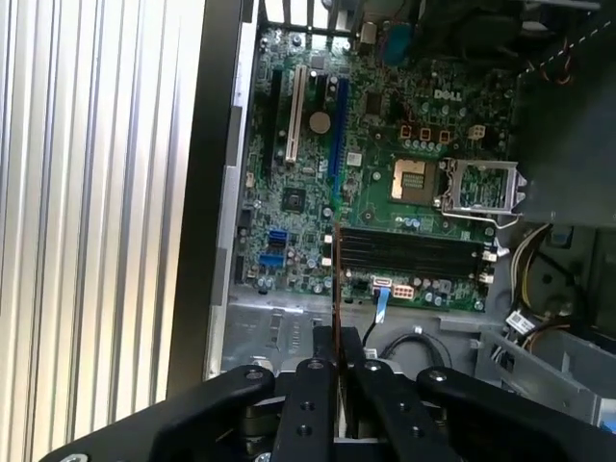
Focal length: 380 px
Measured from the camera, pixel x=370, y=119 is 0.35 metres away.
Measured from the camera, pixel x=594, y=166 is 0.26 metres away.
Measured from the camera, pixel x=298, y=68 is 0.33 metres away.
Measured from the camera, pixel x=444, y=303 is 0.37 metres away.
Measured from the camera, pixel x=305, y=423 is 0.08 metres away.
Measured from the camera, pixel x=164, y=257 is 0.37 metres away.
